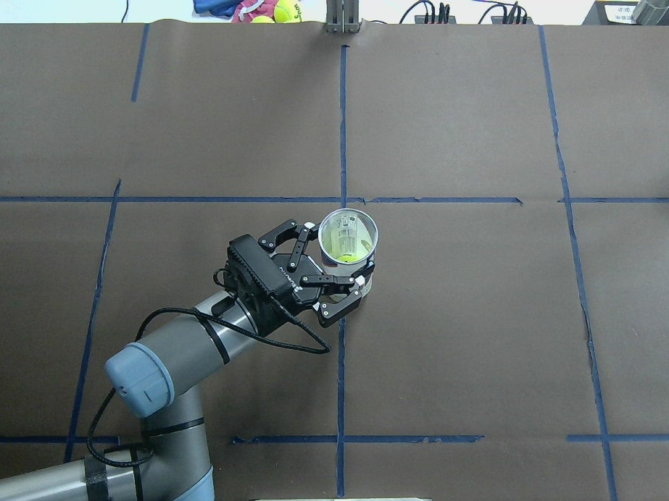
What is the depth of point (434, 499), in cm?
73.0
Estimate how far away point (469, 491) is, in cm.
73.3
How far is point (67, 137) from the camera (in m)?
0.94
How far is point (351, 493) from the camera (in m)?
0.73
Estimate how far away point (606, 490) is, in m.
0.73
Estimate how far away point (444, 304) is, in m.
0.83
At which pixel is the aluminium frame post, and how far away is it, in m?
(342, 16), 0.992 m
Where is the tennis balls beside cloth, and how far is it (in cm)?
(285, 11), 111.3 cm
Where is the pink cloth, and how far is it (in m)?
(248, 10), 1.158 m
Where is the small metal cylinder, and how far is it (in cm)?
(649, 11), 107.2 cm
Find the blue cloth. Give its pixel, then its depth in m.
(219, 9), 1.177 m
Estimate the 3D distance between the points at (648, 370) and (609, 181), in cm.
33.7
